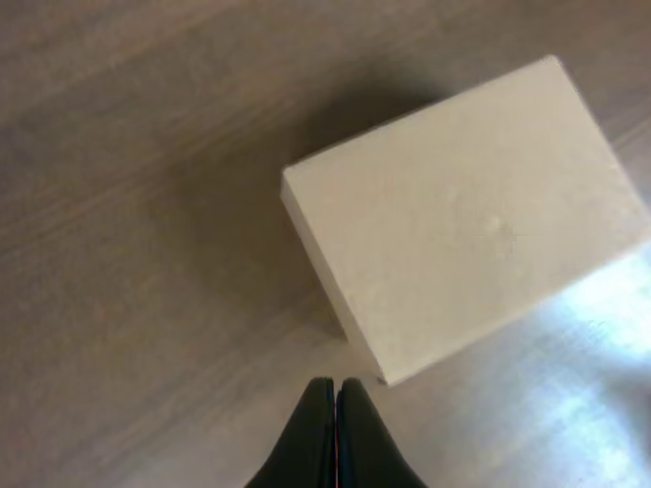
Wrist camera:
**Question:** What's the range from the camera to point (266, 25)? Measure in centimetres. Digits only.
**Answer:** 36.6

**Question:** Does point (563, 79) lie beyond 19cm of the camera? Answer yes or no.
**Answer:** Yes.

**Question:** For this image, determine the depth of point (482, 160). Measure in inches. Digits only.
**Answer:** 10.7

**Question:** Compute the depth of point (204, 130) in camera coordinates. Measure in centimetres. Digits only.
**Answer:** 35.6

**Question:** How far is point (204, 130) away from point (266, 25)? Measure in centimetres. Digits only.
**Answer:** 10.3

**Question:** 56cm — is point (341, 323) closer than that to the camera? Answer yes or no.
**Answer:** Yes.

